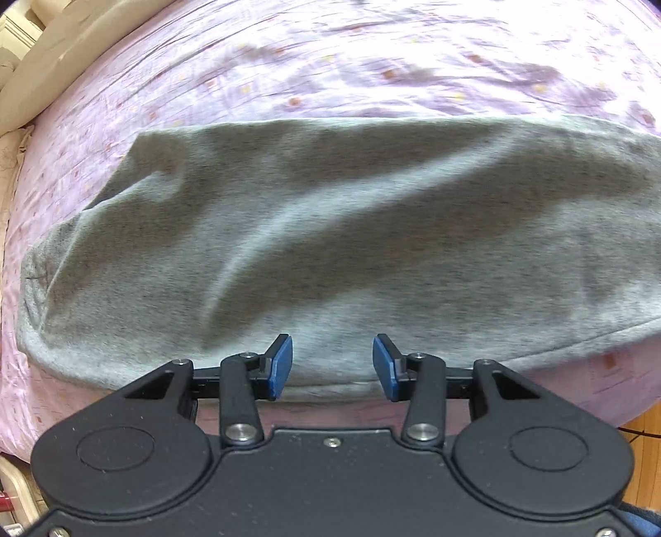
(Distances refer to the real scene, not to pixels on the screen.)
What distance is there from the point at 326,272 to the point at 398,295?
0.147ft

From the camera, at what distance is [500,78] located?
18.9 centimetres

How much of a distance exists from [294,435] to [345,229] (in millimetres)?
136

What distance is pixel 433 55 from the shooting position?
0.208 m

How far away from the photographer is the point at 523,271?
0.159 metres

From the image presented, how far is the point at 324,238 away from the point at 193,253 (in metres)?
0.098

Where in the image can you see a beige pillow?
(46, 62)

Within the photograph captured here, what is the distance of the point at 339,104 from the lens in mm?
216

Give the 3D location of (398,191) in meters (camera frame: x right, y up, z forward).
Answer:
(0.038, 0.046, 0.175)

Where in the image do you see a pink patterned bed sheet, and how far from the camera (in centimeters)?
(289, 74), 23.9 centimeters

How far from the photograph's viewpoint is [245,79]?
0.253 m

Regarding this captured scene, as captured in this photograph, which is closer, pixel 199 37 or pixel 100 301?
pixel 100 301

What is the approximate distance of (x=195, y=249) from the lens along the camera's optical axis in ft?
0.680

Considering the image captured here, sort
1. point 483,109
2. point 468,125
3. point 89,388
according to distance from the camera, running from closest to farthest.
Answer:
point 468,125 < point 483,109 < point 89,388

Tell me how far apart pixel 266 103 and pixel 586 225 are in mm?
263

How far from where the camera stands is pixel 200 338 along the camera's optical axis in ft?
0.659

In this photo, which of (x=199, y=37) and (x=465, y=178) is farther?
(x=199, y=37)

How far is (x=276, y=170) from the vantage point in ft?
0.671

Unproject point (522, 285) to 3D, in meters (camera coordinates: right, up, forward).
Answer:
(0.112, -0.010, 0.159)
